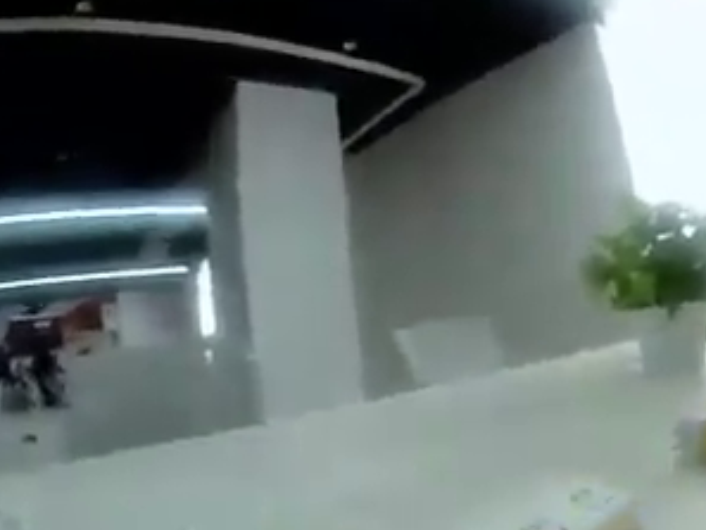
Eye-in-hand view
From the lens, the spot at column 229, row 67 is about 294 centimeters away.
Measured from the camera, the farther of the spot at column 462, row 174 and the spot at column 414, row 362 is the spot at column 462, row 174.
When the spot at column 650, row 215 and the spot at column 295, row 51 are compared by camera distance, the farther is the spot at column 295, row 51.
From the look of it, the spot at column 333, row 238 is 299 centimeters from the camera.
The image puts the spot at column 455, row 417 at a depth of 66 centimeters.
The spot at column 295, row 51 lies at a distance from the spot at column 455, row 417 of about 271 centimeters.
